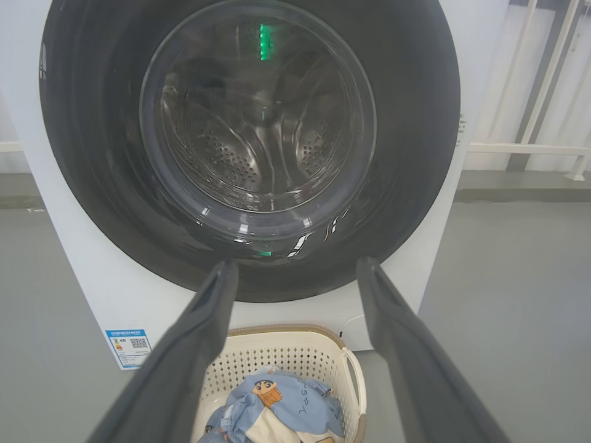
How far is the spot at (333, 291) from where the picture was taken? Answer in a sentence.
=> The spot at (333, 291) lies at roughly 20.6 inches from the camera.
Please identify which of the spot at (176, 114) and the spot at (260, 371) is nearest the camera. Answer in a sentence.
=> Of the spot at (176, 114) and the spot at (260, 371), the shallower in depth is the spot at (176, 114).
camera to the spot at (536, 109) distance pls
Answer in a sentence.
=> The spot at (536, 109) lies at roughly 48.5 inches from the camera.
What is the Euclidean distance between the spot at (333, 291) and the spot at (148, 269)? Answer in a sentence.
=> The direct distance between the spot at (333, 291) and the spot at (148, 269) works out to 11.4 inches.
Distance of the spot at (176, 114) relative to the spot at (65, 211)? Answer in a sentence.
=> Taking depth into account, the spot at (65, 211) and the spot at (176, 114) are 7.8 inches apart.
